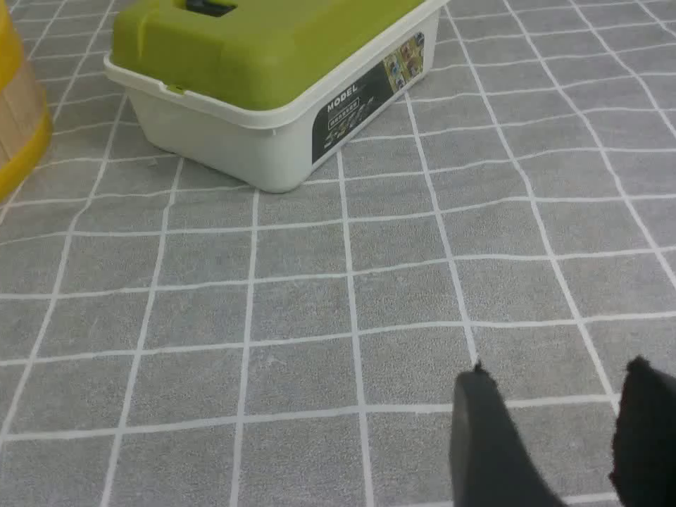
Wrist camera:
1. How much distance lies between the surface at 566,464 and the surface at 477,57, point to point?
About 31.7 cm.
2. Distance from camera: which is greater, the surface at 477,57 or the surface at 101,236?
The surface at 477,57 is farther.
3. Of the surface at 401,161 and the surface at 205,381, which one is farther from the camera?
The surface at 401,161 is further away.
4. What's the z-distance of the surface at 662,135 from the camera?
I'd say 36.9 cm.
